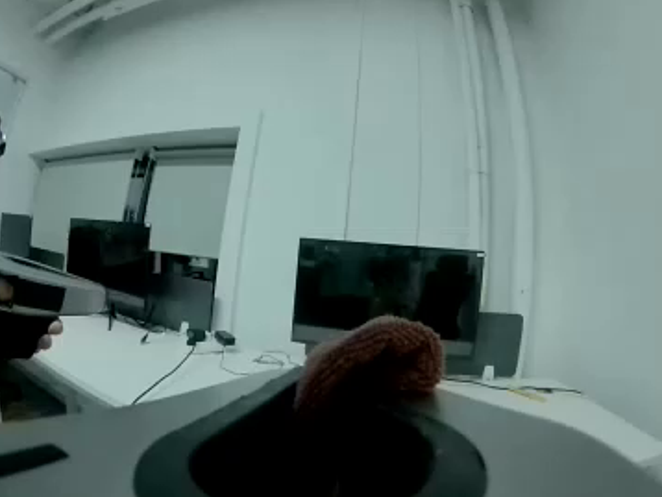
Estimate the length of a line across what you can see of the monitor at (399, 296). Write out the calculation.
Actual size ≈ 60.6 cm
Endpoints: (297, 288), (479, 304)
Size in pixels = √((479 − 297)² + (304 − 288)²) = 183 px
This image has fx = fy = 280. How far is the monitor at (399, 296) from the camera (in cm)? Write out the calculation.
Distance from the camera = focal length × actual size ÷ size in pixels = 280 × 60.6 ÷ 183 = 92.7 cm
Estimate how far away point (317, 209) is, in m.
1.220
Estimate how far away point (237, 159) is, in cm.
129.8
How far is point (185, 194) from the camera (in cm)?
154.5
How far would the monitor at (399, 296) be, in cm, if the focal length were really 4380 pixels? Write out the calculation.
Distance from the camera = focal length × actual size ÷ size in pixels = 4380 × 60.6 ÷ 183 = 1450.4 cm
